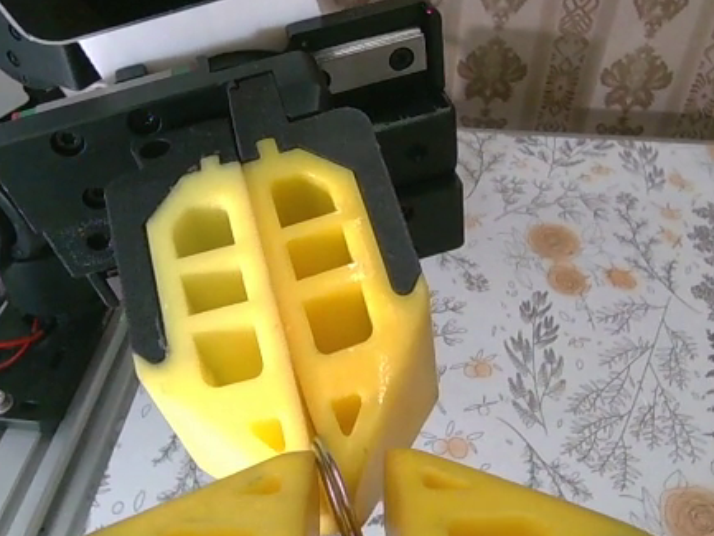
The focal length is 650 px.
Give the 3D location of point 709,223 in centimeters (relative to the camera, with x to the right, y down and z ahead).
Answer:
(27.9, -3.5, 50.8)

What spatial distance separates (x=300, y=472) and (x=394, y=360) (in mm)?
28

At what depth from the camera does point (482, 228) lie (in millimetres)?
502

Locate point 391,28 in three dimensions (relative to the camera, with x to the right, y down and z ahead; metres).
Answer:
(0.008, -0.055, 0.146)

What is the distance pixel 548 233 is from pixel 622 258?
5.6 centimetres

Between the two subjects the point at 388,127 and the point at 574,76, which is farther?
the point at 574,76

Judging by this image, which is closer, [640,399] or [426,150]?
[426,150]

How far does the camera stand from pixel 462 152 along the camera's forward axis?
1.880ft

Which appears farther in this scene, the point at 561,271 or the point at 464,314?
the point at 561,271

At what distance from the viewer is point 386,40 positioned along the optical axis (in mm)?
146

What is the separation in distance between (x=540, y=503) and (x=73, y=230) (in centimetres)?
11.5

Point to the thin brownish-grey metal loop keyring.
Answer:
[345, 508]

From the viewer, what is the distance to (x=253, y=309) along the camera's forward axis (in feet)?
0.35

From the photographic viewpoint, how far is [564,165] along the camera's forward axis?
56.1 centimetres

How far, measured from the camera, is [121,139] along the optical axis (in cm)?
13.2

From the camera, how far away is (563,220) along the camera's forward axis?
20.05 inches

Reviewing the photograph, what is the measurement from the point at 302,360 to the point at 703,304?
423 millimetres

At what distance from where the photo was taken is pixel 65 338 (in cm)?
40.7
